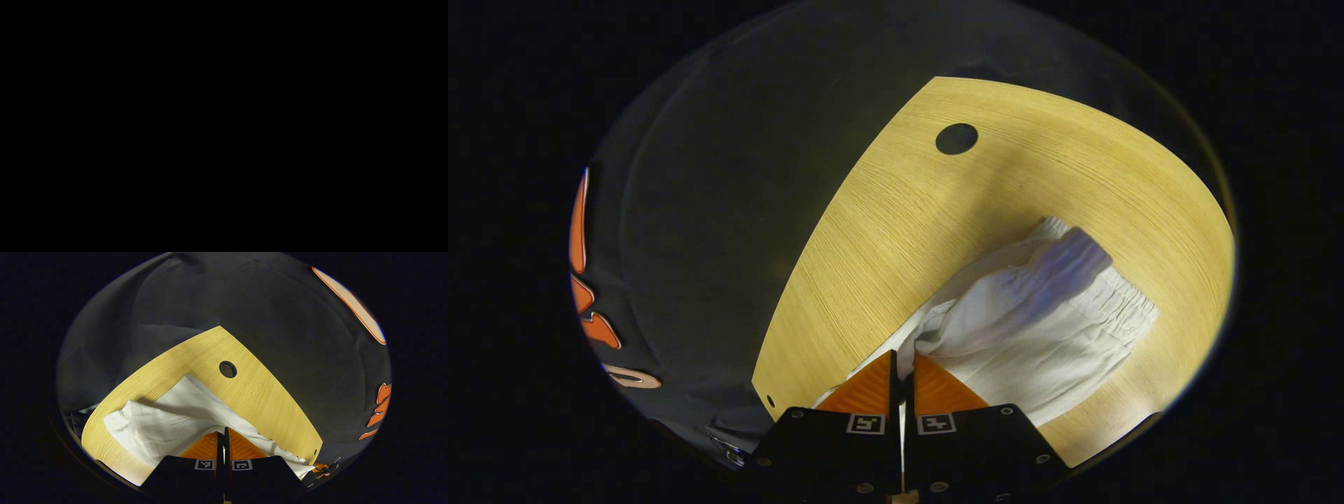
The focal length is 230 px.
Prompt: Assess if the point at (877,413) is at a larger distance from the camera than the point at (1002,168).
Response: no

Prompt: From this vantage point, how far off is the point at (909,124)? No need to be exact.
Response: I'd say 11 inches.

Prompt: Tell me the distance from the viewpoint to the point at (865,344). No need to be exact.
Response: Maybe 10 inches.

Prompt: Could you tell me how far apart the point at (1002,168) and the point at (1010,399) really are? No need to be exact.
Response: They're about 10 inches apart.

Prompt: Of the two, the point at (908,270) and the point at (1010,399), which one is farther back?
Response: The point at (908,270) lies farther out.

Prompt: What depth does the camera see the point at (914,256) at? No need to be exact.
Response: Approximately 9 inches.

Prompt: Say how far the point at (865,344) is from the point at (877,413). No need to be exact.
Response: ~7 inches

